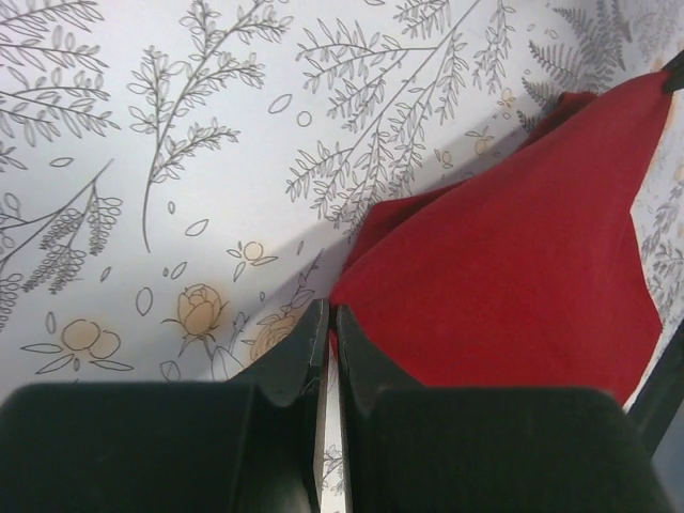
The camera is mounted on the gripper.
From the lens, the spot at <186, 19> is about 13 cm away.
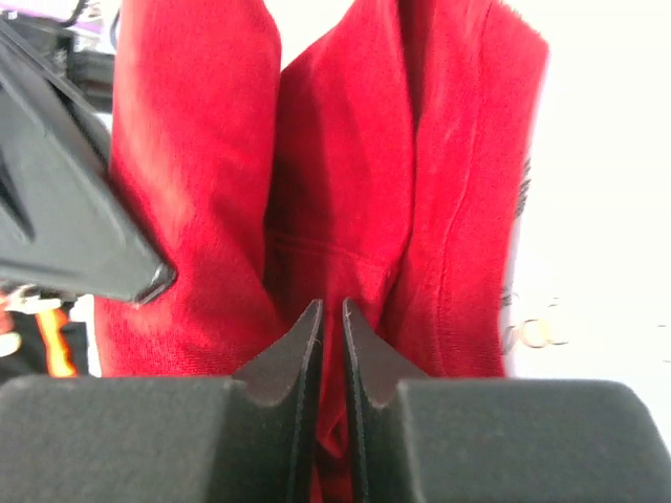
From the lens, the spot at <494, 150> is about 12 cm away.
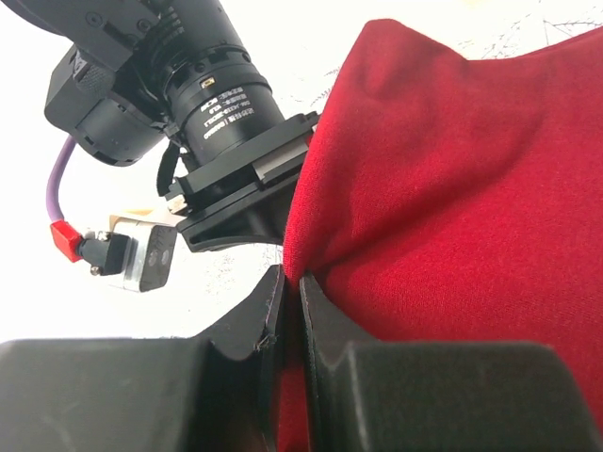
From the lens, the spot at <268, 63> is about 40 cm away.
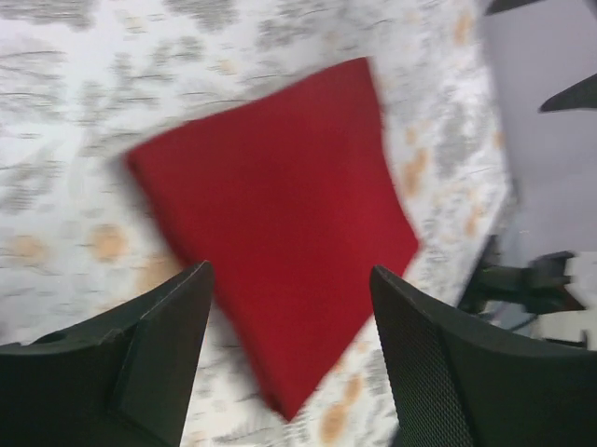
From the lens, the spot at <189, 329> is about 12 cm away.
